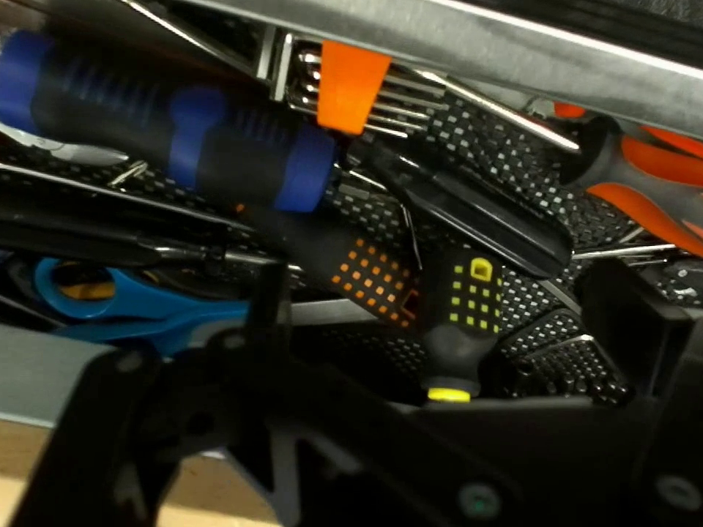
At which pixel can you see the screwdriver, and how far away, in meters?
[360,274], 0.247 meters

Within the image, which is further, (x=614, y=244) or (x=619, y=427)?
(x=614, y=244)

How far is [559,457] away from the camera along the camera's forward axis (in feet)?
0.269

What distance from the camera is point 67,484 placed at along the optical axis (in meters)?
0.077

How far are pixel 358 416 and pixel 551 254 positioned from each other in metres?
0.173

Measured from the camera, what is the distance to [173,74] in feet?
0.694

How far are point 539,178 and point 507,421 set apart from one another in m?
0.170

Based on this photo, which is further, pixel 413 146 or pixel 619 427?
pixel 413 146

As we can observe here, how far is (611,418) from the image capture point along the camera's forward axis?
0.089 meters

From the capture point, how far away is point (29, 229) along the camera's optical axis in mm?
247

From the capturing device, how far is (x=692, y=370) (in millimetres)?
91

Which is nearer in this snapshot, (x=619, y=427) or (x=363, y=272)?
(x=619, y=427)

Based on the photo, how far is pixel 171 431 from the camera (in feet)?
0.318

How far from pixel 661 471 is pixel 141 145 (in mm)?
193

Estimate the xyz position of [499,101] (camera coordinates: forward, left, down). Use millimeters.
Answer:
(211, -58, -64)

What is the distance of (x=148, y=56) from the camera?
21.3 cm

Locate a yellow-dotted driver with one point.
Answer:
(463, 321)

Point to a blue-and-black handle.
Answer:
[166, 127]

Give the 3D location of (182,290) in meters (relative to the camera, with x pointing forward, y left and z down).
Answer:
(0.267, 0.083, 0.014)

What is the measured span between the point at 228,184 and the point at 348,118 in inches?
2.05
